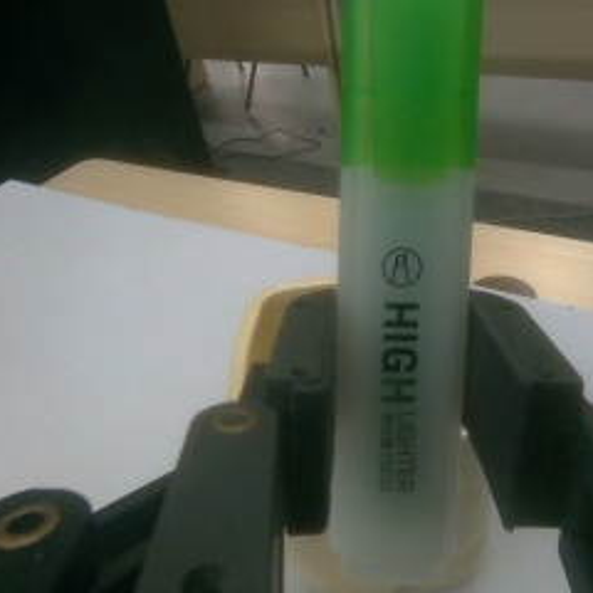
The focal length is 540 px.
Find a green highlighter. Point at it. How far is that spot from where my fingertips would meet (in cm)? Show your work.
Where the fingertips would meet: at (392, 327), depth ≈ 11.2 cm
Green highlighter: at (411, 38), depth ≈ 8.0 cm
Ahead = object depth − fingertip depth = 8.0 − 11.2 = -3.2 cm
Right of the fingertips ≈ 0.0 cm
Down from the fingertips ≈ -4.5 cm
Straight-line distance = √(ahead² + right² + down²) = √((-3.2)² + 0.0² + (-4.5)²) = 5.5 cm
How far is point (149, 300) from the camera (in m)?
0.40
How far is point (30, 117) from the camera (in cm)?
105.0
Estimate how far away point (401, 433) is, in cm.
9.2
